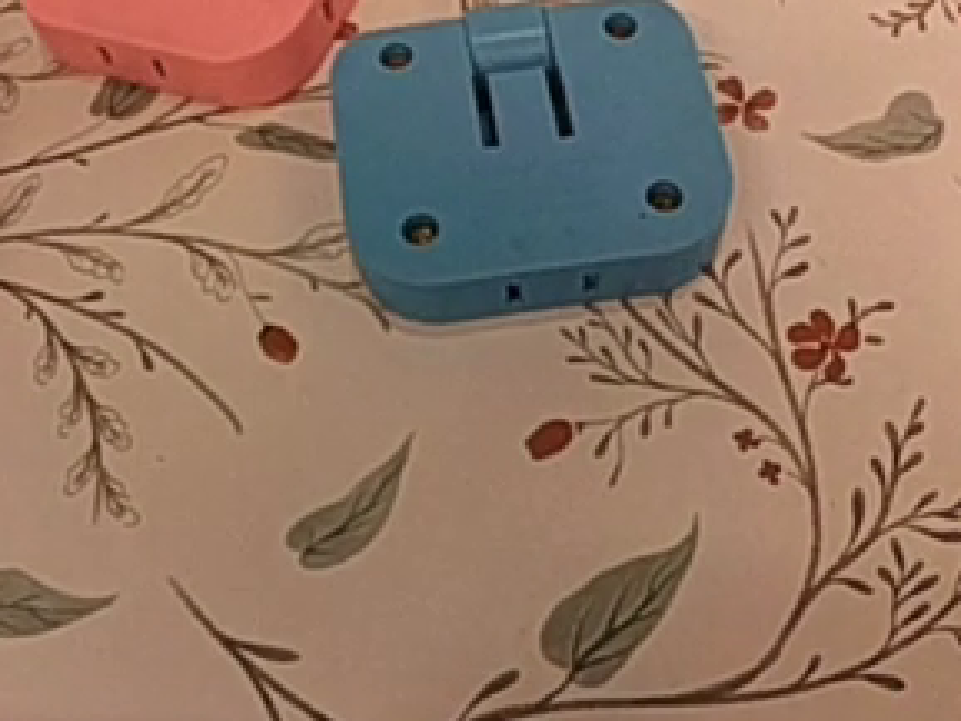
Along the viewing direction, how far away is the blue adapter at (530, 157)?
The range from the camera to the blue adapter at (530, 157) is 0.180 metres.
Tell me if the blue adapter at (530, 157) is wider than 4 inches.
No.
